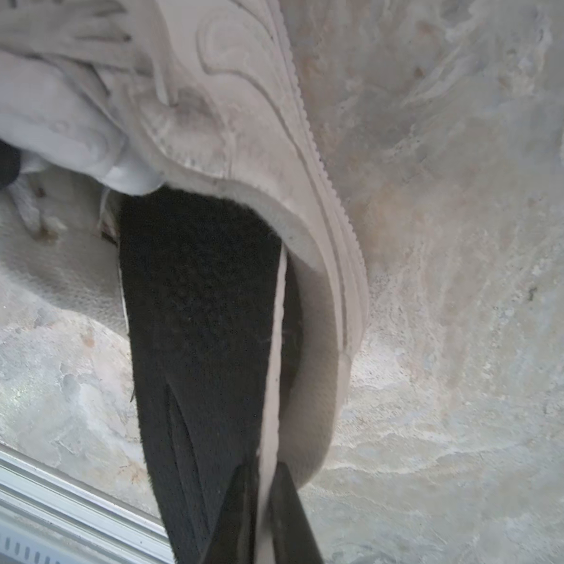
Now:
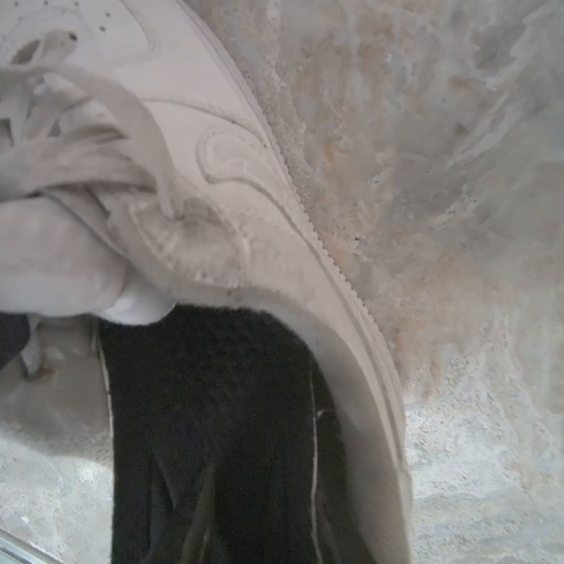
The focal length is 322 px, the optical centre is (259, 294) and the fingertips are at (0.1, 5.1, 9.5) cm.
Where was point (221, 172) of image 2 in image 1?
[219, 62]
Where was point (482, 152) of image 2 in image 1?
[431, 98]
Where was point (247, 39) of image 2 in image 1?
out of view
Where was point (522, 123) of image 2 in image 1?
[465, 77]
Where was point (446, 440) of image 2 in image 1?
[362, 342]
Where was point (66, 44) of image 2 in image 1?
out of view
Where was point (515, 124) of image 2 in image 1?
[460, 78]
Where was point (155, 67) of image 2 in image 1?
out of view
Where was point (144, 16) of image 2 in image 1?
out of view
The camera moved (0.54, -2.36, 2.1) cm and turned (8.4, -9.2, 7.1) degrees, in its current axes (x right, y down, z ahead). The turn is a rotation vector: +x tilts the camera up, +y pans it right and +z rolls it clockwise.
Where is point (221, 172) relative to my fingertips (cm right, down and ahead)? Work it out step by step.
Same point in image 1: (219, 62)
Lens distortion: small, but non-square pixels can throw off triangulation
Estimated depth: about 9.3 cm
Right of the camera: about -1.1 cm
Down from the camera: about -3.3 cm
From the fingertips = (right, down, depth) - fingertips = (-1.1, -3.3, 9.3) - (0.1, 5.1, 9.5) = (-1.2, -8.4, -0.2) cm
Would the fingertips close on that exact spot? no
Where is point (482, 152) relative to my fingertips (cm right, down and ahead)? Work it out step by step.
Same point in image 1: (431, 98)
Lens distortion: small, but non-square pixels can throw off triangulation
Estimated depth: about 14.4 cm
Right of the camera: about 10.0 cm
Down from the camera: about -5.9 cm
From the fingertips = (right, down, depth) - fingertips = (10.0, -5.9, 14.4) - (0.1, 5.1, 9.5) = (9.9, -11.0, 4.9) cm
Would the fingertips close on that exact spot? no
